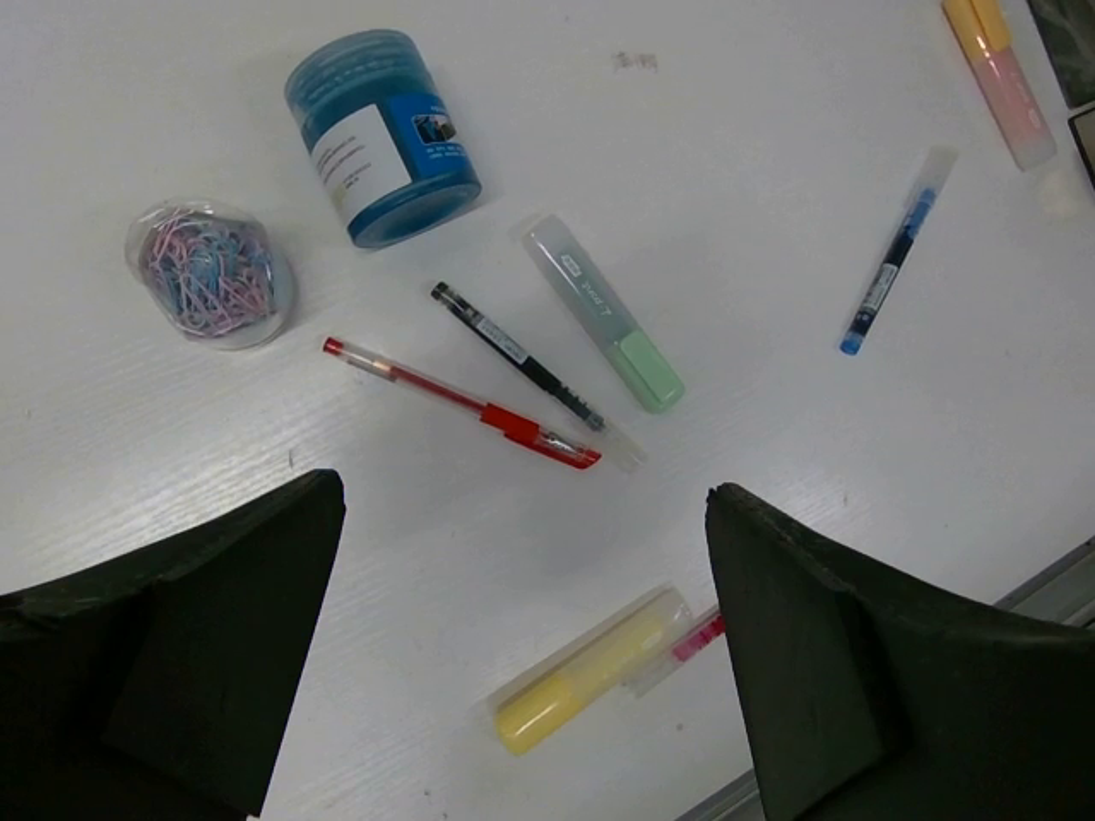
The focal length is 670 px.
Work out how long the green highlighter near (x=550, y=240) is. (Unit: centimetres)
11.8
The blue pen near (x=941, y=158) and the yellow highlighter near (x=633, y=642): distance in centimetres?
34.4
Tell me the width of the green highlighter near (x=550, y=240) in the real world. (Unit: centimetres)
2.3
Give me a length estimate for the yellow highlighter near (x=633, y=642). (Unit: centimetres)
12.0
Tell me the width of the yellow highlighter near (x=633, y=642) in the real world. (Unit: centimetres)
2.4
Which is further off, the green highlighter near (x=550, y=240) or the blue pen?
blue pen
